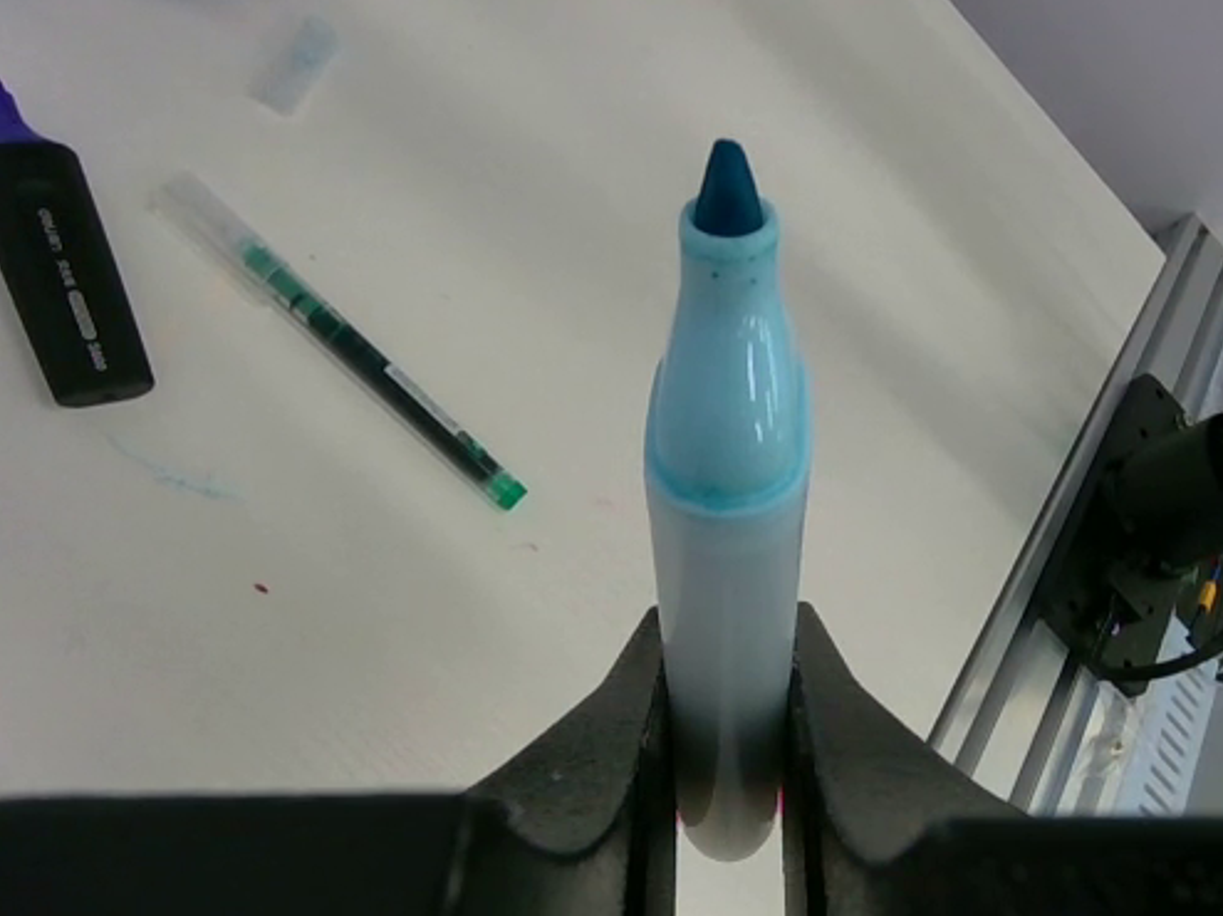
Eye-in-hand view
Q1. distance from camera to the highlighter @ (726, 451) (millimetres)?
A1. ~76 mm

